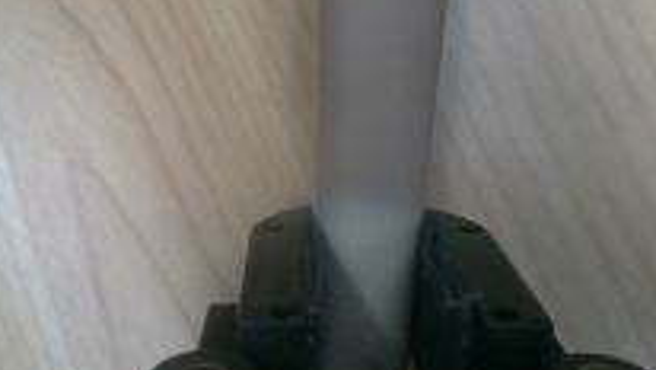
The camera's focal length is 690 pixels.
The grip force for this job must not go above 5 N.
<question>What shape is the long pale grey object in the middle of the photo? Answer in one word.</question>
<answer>Cylindrical</answer>
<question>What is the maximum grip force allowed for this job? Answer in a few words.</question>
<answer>5 N</answer>
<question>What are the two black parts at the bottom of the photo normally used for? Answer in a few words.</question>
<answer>Gripping and holding objects</answer>
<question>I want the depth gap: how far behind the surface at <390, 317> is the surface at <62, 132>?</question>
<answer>Approximately 2.4cm.</answer>
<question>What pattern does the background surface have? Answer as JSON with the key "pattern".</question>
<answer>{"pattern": "wood grain"}</answer>
